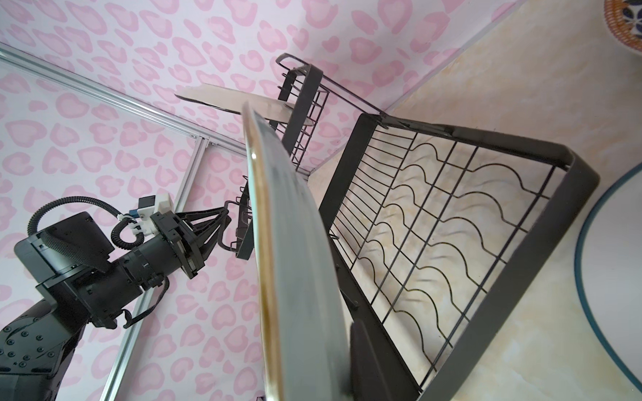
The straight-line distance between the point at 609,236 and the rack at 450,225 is 6.2 inches.
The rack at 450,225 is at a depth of 13.5 inches.
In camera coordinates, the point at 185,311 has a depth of 29.2 inches.
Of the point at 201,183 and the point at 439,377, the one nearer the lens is the point at 439,377.
